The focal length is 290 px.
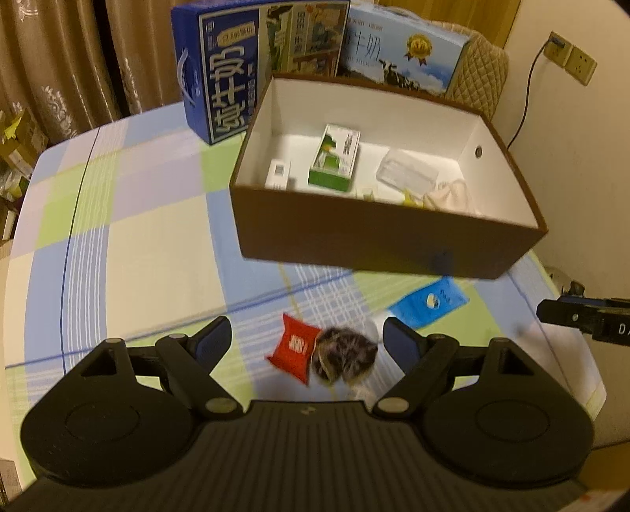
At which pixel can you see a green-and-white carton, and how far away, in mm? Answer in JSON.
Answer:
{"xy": [335, 157], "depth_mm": 393}

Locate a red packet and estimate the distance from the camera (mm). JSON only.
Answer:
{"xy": [294, 348], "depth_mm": 260}

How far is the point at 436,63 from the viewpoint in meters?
0.40

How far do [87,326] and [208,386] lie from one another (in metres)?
0.31

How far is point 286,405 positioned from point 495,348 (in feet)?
0.23

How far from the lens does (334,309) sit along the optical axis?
0.31m

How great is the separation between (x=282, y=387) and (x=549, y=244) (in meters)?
0.91

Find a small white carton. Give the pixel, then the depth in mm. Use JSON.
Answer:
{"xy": [278, 173], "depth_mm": 355}

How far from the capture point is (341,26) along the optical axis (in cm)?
40.3

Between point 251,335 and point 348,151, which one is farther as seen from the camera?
point 348,151

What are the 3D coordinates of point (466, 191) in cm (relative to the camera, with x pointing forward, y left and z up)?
(35.7, -21.8, 8.0)

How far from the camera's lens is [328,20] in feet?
1.24

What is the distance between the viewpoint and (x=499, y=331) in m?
0.30

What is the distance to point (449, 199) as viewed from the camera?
35.5 centimetres

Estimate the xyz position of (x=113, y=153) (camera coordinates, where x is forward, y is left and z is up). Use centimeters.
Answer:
(41.6, 34.3, 17.2)

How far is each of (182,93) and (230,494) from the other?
1.663 ft

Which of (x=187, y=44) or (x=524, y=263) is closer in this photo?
(x=187, y=44)

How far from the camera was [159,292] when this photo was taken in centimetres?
29.9

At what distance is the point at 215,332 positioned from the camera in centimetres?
11.9

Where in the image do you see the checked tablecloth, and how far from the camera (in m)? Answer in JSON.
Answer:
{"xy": [157, 236], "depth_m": 0.338}

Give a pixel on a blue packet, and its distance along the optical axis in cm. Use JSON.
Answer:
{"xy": [431, 301], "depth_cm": 31.5}

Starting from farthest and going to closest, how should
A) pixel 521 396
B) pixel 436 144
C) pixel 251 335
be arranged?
1. pixel 436 144
2. pixel 251 335
3. pixel 521 396

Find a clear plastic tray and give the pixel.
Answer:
(407,173)
